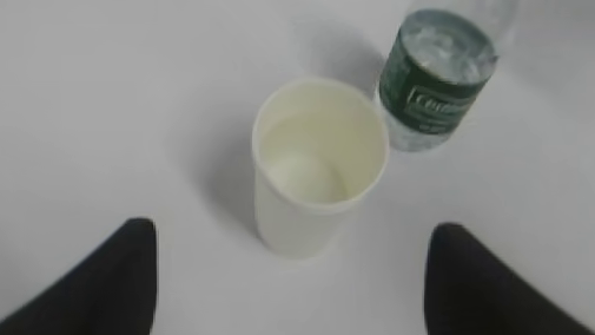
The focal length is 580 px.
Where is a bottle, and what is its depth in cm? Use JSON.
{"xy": [450, 41], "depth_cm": 33.3}
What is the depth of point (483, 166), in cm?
39.8
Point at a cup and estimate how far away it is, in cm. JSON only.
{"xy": [319, 144], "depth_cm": 34.6}
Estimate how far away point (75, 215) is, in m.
0.342
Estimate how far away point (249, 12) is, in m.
0.461
